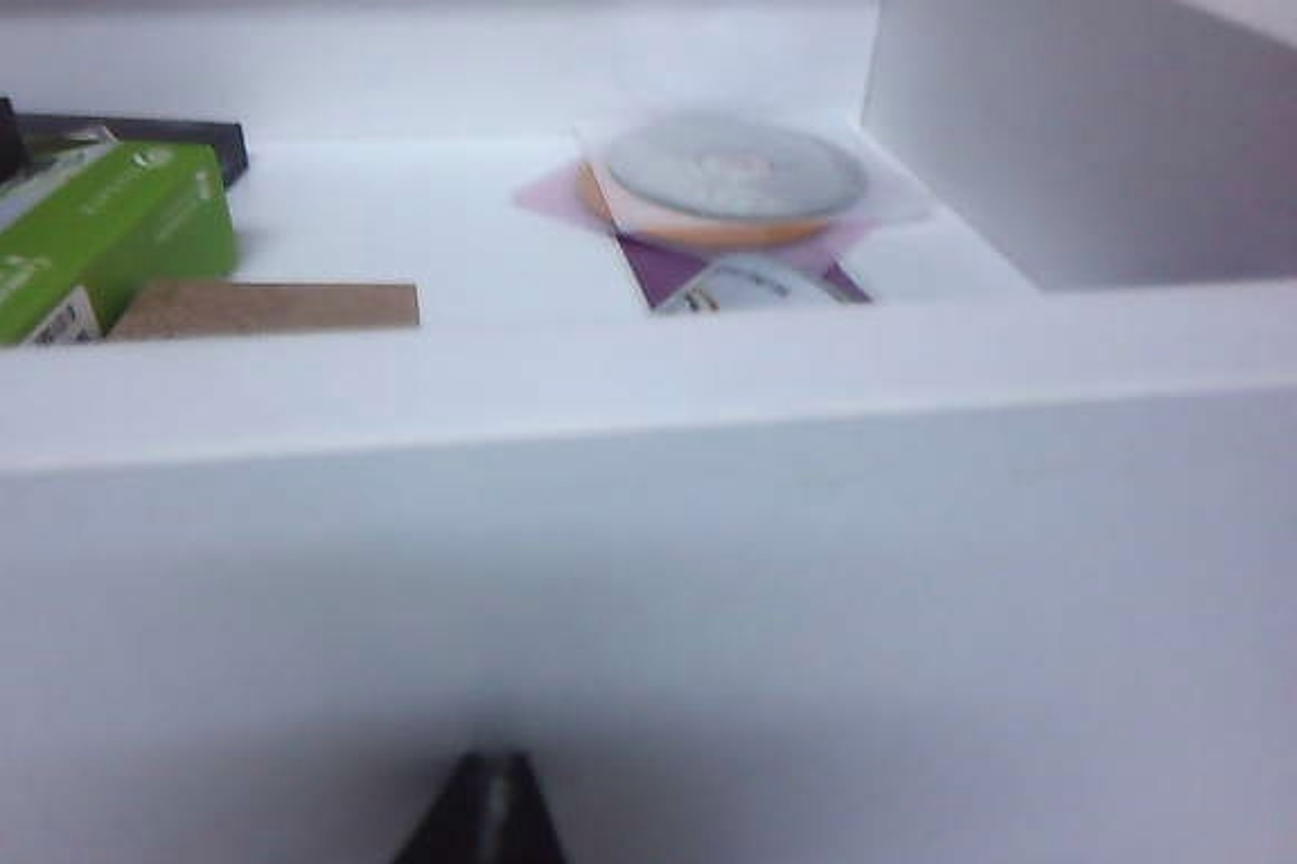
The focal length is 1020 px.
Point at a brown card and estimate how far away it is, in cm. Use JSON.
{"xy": [262, 310], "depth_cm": 29.0}
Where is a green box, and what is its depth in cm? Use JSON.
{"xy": [82, 244], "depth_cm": 28.2}
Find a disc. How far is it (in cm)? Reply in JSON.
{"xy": [734, 174], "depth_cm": 47.5}
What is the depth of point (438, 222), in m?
0.43
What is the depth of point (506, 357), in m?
0.08
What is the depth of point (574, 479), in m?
0.08
